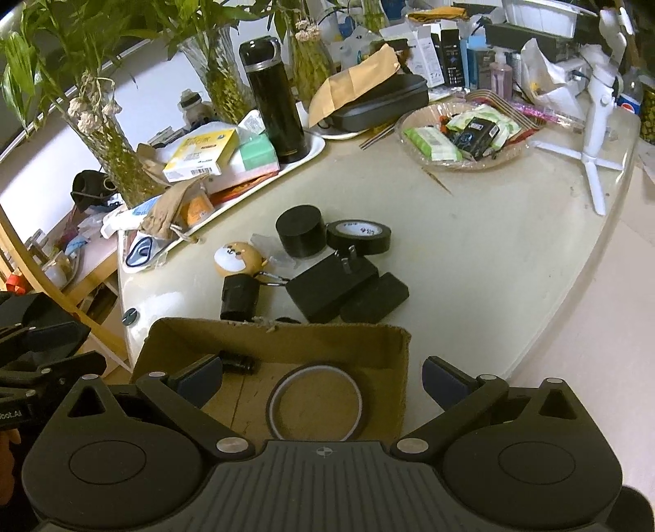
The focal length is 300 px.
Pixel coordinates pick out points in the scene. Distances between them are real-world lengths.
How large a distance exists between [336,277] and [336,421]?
14.1 centimetres

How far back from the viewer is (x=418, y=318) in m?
0.29

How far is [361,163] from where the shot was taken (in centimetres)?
48.5

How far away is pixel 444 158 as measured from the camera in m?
0.41

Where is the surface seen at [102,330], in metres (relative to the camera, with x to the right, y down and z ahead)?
(-0.580, 0.121, 0.649)

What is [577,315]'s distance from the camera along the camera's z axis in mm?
240

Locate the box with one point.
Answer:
(403, 370)

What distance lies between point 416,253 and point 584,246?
0.23 metres

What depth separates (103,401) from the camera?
0.06 meters

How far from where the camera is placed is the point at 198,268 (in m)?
0.42

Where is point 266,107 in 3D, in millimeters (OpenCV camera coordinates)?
(-96, -296, 448)

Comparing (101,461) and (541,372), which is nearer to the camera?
(101,461)

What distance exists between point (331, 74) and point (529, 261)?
60.4 centimetres

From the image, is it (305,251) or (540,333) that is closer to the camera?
(540,333)

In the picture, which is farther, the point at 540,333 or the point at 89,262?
the point at 89,262

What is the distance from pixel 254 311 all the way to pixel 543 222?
1.232 feet

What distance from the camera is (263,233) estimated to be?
16.86 inches

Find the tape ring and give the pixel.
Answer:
(315,403)

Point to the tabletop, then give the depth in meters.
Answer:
(471, 262), 0.313 meters

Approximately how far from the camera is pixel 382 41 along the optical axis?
0.55m
